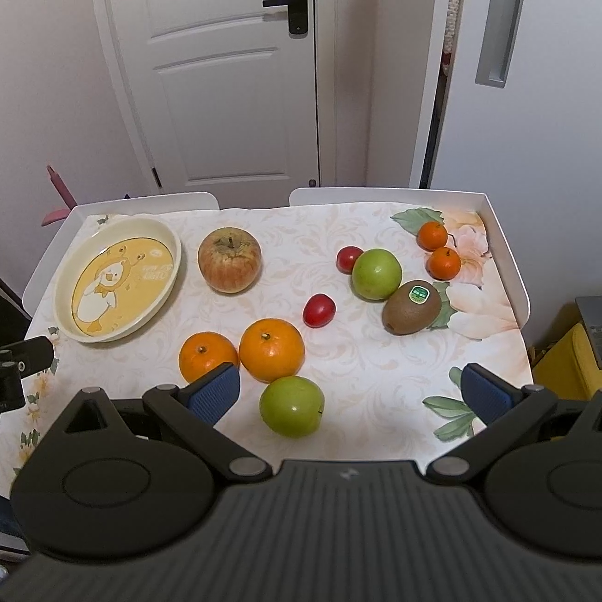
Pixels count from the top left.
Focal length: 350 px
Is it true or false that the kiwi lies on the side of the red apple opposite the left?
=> true
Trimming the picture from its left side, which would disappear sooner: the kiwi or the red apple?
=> the red apple
